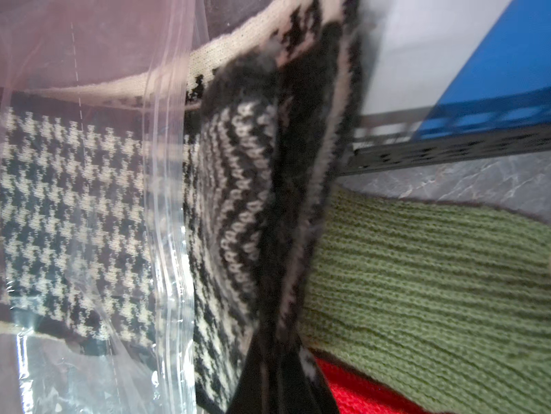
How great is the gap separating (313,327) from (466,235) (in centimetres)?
12.7

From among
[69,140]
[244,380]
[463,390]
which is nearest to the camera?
[244,380]

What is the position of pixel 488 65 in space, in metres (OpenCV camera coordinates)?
(0.085, -0.053, 0.093)

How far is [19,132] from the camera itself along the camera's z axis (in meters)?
0.19

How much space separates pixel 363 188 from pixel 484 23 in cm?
11.8

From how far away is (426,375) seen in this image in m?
0.17

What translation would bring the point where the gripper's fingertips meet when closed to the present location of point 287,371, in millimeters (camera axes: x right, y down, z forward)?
(5, -4, -26)

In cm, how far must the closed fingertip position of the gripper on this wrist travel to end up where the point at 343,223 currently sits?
10.7

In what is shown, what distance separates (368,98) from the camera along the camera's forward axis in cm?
11.3

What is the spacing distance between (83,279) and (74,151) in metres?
0.10

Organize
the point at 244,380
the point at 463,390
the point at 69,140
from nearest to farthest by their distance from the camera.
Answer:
1. the point at 244,380
2. the point at 463,390
3. the point at 69,140

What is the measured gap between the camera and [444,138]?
138mm

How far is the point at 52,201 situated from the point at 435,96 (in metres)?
0.27

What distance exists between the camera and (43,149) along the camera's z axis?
0.18 meters

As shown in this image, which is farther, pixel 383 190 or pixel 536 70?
pixel 383 190

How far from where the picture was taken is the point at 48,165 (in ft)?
0.60

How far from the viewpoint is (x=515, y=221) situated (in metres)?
0.17

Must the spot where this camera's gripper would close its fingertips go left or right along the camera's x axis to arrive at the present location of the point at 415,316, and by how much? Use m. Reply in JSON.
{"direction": "right", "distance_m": 0.099}

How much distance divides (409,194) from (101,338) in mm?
267

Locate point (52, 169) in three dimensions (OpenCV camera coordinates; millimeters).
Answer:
(-180, -28, 183)

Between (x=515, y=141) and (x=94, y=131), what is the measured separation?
0.29 meters

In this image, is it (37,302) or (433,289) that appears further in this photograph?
(37,302)

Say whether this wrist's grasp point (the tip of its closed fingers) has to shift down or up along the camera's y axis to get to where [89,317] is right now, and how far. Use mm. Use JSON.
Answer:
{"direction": "down", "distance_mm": 34}

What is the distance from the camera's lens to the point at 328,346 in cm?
18.3

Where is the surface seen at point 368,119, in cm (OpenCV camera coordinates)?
(5.0, -4.4, 12.7)

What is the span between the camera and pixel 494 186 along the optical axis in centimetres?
17.2

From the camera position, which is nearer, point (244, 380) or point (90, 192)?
point (244, 380)
